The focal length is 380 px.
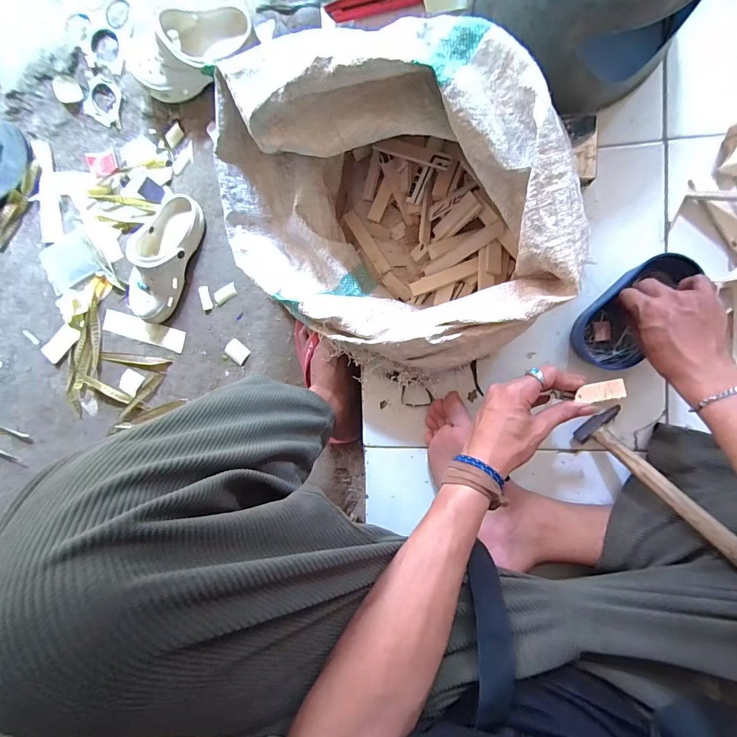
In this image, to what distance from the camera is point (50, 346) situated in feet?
2.539

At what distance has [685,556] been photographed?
41.3 centimetres

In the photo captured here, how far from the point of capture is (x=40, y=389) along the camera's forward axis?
809 mm

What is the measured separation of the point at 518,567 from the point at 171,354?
2.316ft

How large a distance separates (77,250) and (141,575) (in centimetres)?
81.1

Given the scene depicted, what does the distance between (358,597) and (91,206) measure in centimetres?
88.0

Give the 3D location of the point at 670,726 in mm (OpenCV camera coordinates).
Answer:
(256, 304, 320)

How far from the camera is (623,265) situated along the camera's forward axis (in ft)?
1.600

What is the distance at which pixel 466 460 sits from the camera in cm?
38.1

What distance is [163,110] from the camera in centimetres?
71.6

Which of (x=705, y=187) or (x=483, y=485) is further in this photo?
(x=705, y=187)

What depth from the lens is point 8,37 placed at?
72.0 cm

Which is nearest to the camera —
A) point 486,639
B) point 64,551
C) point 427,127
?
point 64,551

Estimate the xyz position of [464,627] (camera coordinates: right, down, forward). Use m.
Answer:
(0.087, 0.234, 0.341)

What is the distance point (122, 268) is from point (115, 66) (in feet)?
1.220

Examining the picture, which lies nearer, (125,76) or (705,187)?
(705,187)

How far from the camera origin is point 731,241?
0.462 metres

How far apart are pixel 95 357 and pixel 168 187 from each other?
37.4 cm

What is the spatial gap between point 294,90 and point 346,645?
1.575 ft

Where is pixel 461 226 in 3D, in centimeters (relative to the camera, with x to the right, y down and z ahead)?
(11.9, -18.0, 47.9)

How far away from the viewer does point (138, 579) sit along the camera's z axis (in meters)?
0.186

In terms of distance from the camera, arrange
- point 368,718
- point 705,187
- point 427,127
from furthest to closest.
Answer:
point 705,187 > point 427,127 > point 368,718

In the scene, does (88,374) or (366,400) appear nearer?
(366,400)
